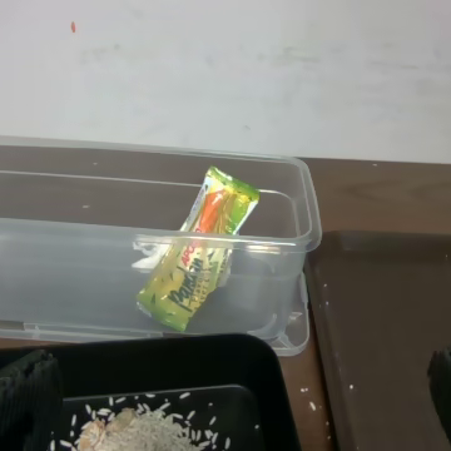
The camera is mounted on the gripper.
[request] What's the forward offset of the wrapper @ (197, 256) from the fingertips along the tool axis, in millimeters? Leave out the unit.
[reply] 158
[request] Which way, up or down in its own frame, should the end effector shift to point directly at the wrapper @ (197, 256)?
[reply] down
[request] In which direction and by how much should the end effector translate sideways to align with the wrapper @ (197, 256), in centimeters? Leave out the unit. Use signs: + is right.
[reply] -3.0
